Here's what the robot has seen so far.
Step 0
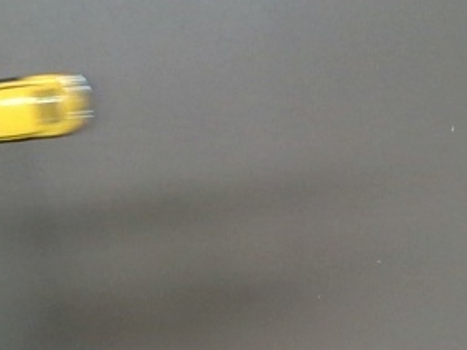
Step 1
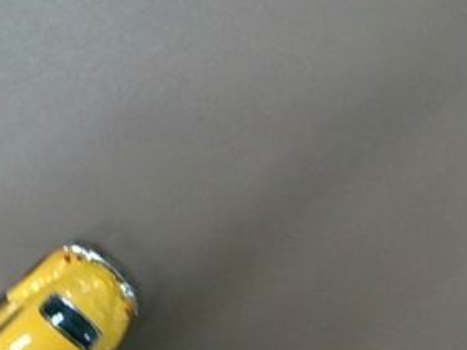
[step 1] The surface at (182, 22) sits 260 mm from the camera.
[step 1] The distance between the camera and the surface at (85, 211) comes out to 258 mm.
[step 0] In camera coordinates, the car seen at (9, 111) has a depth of 492 mm.
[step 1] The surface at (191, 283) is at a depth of 270 mm.
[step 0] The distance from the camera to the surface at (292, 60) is 509 mm.
